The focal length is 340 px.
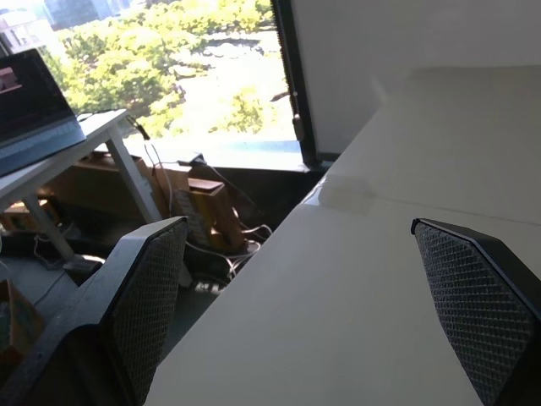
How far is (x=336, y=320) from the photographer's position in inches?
9.59

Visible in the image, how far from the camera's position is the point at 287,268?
11.97 inches

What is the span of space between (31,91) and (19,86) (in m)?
0.029

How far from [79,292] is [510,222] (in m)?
0.326

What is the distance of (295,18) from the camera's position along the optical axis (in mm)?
812

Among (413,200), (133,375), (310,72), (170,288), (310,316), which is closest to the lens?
(133,375)

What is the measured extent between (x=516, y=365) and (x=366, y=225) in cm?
26.9

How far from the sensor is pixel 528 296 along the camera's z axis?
0.200 ft

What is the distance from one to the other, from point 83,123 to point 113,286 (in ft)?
3.374

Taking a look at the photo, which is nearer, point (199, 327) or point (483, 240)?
point (483, 240)

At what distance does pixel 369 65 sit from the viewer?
80.2 centimetres

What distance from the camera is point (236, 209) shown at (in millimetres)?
1157

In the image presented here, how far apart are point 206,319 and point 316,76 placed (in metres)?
0.753

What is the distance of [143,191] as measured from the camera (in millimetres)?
1005

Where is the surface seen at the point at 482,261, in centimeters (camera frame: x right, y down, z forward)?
(4.6, 1.2, 7.1)

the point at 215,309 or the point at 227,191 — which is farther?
the point at 227,191

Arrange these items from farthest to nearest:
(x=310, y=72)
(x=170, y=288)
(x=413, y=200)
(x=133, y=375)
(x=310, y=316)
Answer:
(x=310, y=72), (x=413, y=200), (x=310, y=316), (x=170, y=288), (x=133, y=375)

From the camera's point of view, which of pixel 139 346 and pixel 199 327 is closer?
pixel 139 346

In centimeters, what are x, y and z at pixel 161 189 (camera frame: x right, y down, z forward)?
(-36.2, -5.2, 111.9)

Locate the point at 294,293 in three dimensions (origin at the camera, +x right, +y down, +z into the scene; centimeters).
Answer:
(2.0, 7.4, 27.7)

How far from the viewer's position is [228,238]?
1.117 meters

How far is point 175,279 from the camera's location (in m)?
0.091

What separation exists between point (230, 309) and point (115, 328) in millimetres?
229
